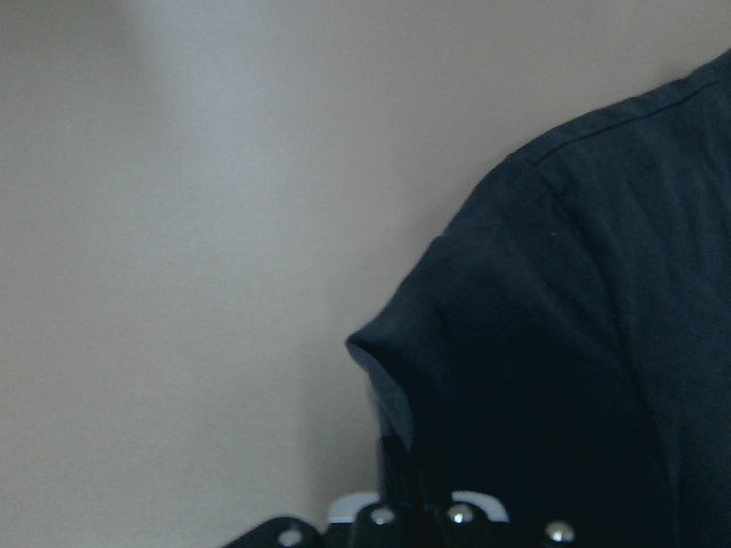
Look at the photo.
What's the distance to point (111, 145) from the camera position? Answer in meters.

Approximately 0.205 meters

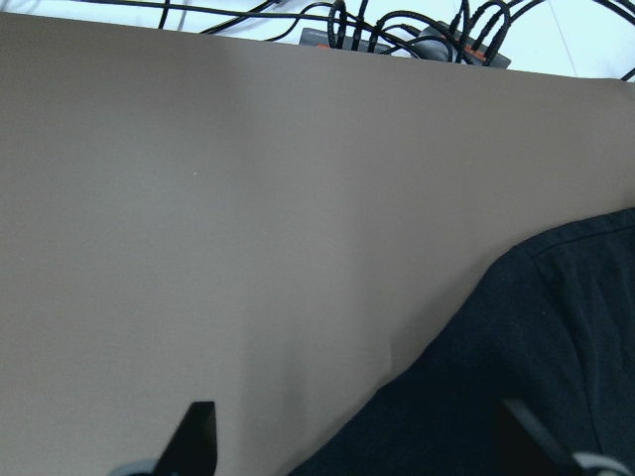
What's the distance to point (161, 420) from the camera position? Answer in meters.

Approximately 0.218 meters

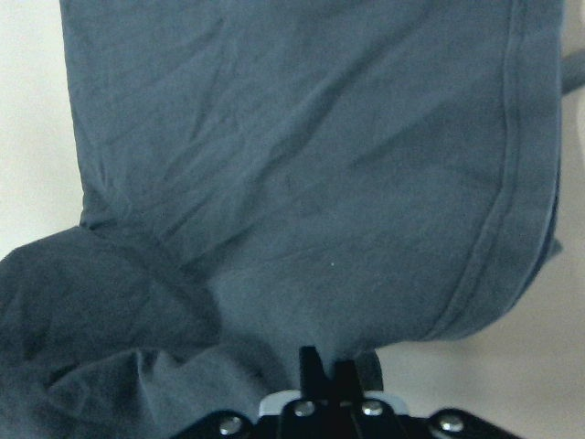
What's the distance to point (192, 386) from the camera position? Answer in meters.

Approximately 0.206 meters

